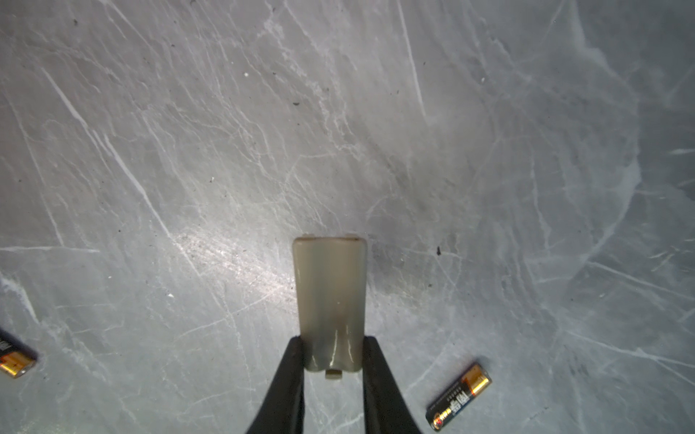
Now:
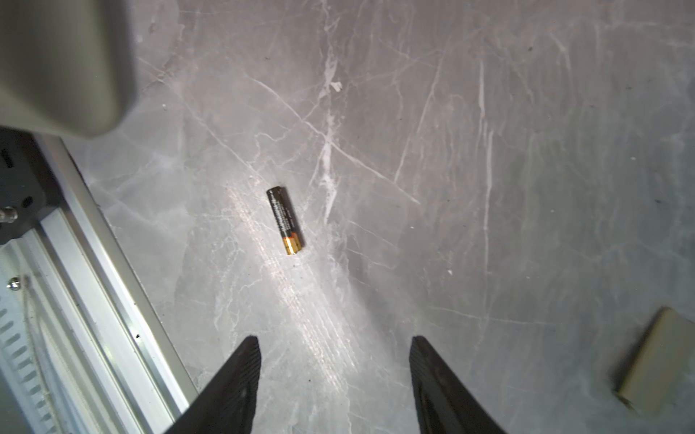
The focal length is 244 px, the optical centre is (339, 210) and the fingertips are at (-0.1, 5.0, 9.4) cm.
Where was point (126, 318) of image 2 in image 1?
out of view
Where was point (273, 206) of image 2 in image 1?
out of view
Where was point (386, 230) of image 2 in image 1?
[91, 295]
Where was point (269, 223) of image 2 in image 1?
out of view
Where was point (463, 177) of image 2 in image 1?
[115, 200]
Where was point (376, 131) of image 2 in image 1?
[9, 207]
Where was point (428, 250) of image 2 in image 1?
[138, 288]
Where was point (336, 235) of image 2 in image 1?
[55, 327]
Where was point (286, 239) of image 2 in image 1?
[2, 366]
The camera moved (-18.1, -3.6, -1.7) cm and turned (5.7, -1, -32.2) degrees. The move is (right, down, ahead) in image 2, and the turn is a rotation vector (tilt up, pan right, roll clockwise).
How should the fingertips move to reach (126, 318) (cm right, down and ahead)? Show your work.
In image 1: out of view, so can't triangulate
Depth ≈ 19.0 cm
Right of the camera ≈ -16.6 cm
Down from the camera ≈ 8.0 cm
From the fingertips = (right, down, depth) - fingertips = (-16.6, 8.0, 19.0) - (-0.1, 5.0, 9.4) = (-16.5, 3.0, 9.6) cm
Between the fingers? no
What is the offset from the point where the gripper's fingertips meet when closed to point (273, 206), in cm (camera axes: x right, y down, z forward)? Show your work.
In image 1: out of view, so can't triangulate
Depth ≈ 16.1 cm
Right of the camera = (x - centre x) · depth / focal length = (273 - 339) · 16.1 / 244 = -4.4 cm
Down from the camera = (y - centre y) · depth / focal length = (206 - 210) · 16.1 / 244 = -0.3 cm
From the fingertips = (right, down, depth) - fingertips = (-4.4, -0.3, 16.1) - (-0.1, 5.0, 9.4) = (-4.3, -5.3, 6.7) cm
Between the fingers? no
